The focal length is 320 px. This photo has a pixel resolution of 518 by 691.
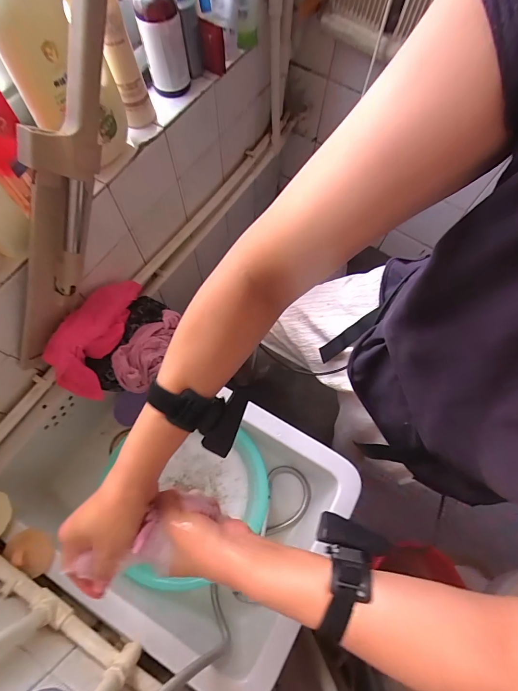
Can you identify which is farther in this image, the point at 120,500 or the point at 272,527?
the point at 272,527

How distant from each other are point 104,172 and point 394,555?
46.85 inches

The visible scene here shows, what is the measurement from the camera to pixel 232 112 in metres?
0.702

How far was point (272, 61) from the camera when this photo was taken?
28.28 inches

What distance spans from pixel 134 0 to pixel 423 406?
68.9cm

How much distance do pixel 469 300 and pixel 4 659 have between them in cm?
61.0

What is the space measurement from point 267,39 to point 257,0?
102 mm

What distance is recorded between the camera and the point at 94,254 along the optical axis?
0.596 m

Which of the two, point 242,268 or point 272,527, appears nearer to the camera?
point 242,268

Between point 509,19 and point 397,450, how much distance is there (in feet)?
1.295

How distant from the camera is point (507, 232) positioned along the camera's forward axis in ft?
0.613

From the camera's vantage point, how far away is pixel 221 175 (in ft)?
2.617

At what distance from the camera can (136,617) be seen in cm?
45.9

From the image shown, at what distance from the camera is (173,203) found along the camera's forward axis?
70.4 centimetres

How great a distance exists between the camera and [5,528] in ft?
1.636

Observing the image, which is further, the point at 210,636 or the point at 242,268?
the point at 210,636

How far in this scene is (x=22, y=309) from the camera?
0.508 meters

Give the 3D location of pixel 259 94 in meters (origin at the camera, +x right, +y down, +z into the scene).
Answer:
(0.003, -0.533, 0.745)

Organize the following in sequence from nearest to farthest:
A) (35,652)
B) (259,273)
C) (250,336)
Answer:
1. (259,273)
2. (250,336)
3. (35,652)

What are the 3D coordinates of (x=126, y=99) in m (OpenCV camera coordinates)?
(-0.206, -0.377, 0.538)

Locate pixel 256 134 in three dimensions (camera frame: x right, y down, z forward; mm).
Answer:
(-5, -504, 832)

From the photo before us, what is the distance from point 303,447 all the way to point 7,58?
66.7 cm

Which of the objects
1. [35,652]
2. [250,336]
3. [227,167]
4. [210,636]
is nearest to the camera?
[250,336]
